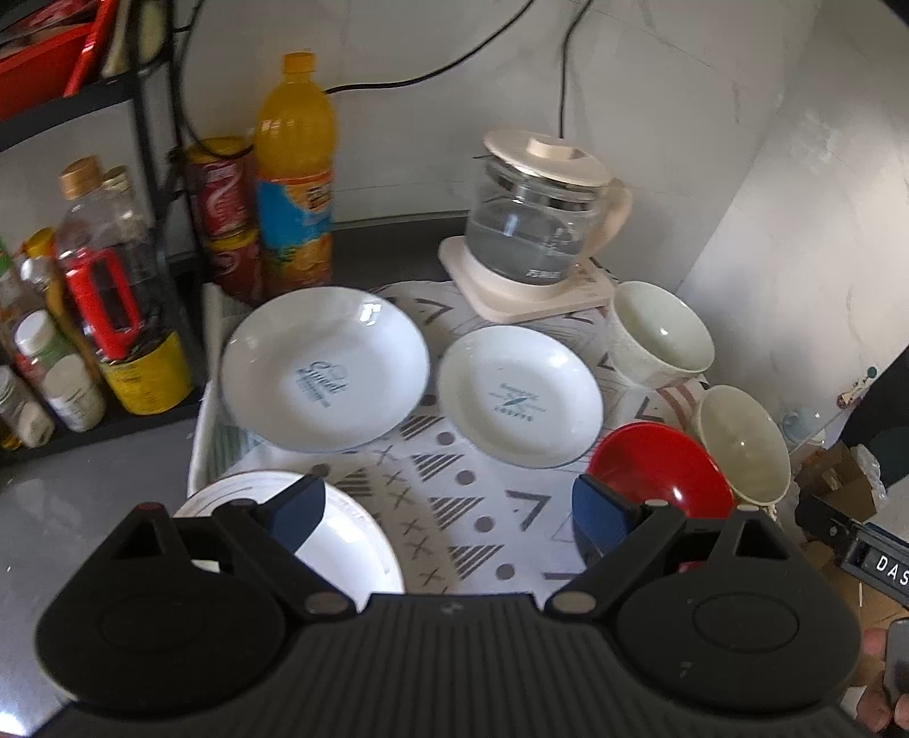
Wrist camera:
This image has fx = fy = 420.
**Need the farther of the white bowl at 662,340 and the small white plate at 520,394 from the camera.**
That's the white bowl.

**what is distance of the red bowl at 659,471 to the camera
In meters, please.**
Estimated at 0.358 meters.

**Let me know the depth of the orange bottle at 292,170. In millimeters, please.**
The camera is 334 millimeters from the orange bottle at 292,170.

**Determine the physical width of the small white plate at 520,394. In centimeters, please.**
Probably around 17.1 centimeters.

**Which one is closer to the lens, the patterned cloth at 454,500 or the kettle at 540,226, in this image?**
Closer: the patterned cloth

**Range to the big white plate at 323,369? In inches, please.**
16.1 inches from the camera.

